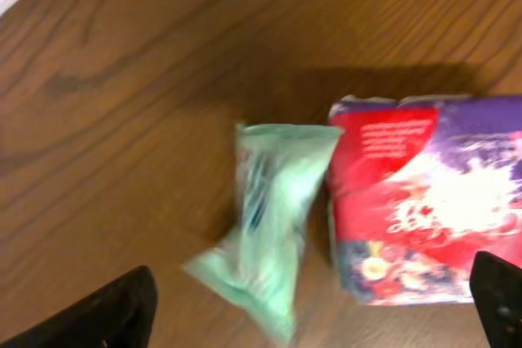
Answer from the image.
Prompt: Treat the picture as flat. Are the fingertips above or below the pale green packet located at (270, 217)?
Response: Below.

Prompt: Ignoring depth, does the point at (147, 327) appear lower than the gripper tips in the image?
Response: Yes.

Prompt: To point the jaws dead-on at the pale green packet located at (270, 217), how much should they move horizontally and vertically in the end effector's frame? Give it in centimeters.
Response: 2.0 centimeters left, 2.7 centimeters down.

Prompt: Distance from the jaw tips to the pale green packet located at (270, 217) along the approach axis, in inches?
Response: Approx. 3.2 inches.

